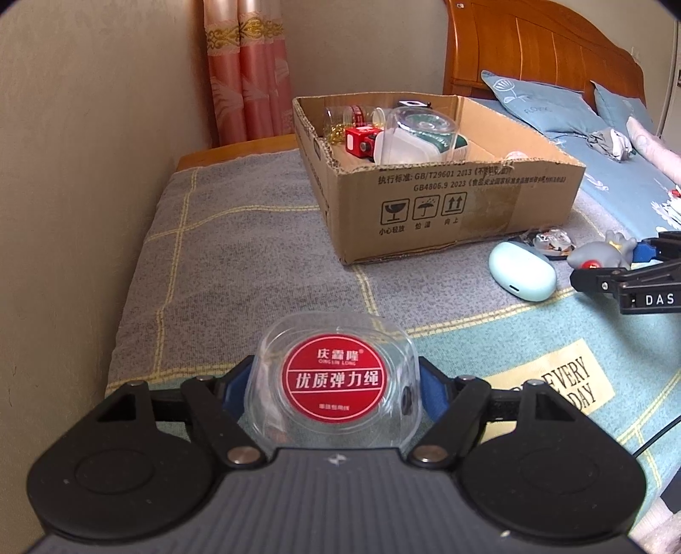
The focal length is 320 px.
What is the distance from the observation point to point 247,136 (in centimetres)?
65.1

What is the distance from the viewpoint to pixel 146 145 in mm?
301

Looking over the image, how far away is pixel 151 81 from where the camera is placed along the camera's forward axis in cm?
29.9

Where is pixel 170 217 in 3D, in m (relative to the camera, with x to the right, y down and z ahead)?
(-0.168, -0.070, 0.284)

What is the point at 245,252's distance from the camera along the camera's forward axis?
0.241 meters

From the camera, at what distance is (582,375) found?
0.162 meters

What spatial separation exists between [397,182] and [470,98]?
126.5cm

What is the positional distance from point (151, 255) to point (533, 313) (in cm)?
31.6

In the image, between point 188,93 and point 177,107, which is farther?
point 188,93

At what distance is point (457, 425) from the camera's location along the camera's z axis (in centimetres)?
6.9

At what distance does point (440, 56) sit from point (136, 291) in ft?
4.960

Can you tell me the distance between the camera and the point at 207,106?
0.607 metres

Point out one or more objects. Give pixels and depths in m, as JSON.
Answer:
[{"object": "grey checked blanket", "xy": [238, 256], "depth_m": 0.238}, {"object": "open cardboard box", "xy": [447, 205], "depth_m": 0.213}, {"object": "red cube", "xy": [360, 141], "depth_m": 0.318}, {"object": "round red label", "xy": [334, 379], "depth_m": 0.122}]

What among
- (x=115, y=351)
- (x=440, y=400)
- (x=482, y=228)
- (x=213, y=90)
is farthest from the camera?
(x=213, y=90)

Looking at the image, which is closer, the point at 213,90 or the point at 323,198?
the point at 323,198

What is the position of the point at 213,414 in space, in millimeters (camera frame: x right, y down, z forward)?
(-33, 34, 75)

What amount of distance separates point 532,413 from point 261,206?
27.1cm

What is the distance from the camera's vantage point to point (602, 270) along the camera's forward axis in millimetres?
165
